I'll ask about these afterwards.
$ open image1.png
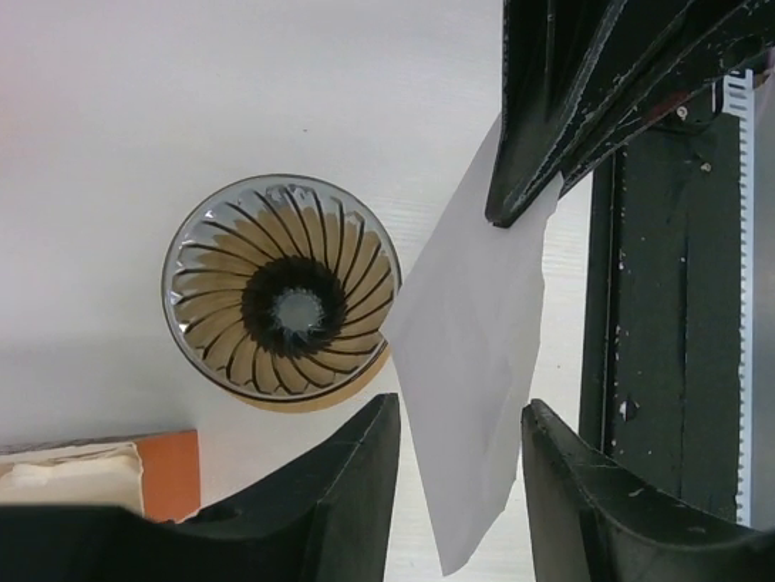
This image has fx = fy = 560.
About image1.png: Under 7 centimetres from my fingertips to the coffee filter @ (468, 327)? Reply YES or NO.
YES.
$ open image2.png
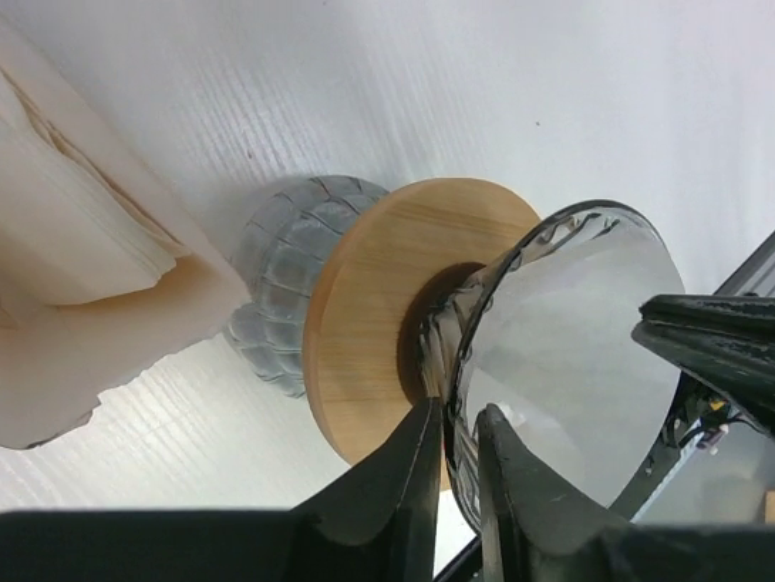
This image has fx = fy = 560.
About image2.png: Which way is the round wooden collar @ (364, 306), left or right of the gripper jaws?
Left.
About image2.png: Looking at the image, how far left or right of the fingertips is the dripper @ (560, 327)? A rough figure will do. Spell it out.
Right: three centimetres.
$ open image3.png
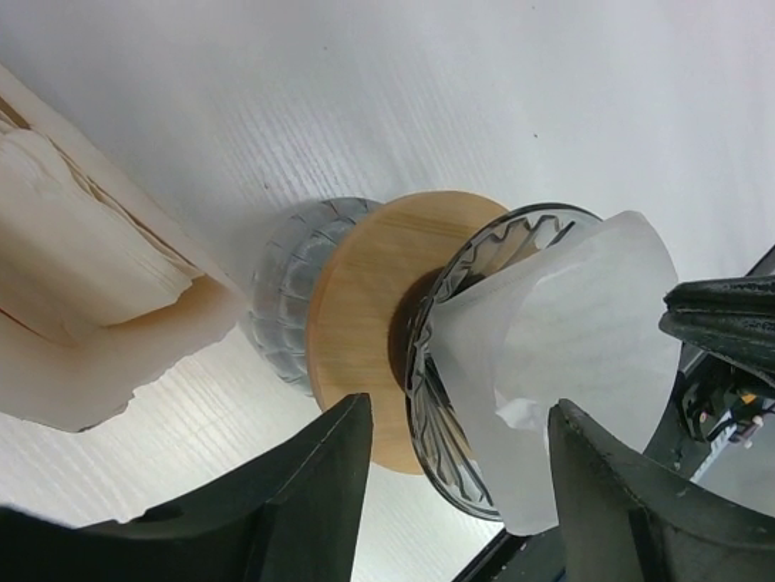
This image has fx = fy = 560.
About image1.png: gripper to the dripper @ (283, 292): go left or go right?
Left.
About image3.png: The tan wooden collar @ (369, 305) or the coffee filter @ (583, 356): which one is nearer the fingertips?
The coffee filter.
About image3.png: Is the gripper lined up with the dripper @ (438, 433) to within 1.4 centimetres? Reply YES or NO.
NO.
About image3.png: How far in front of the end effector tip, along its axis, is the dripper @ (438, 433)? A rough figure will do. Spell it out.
One centimetre.
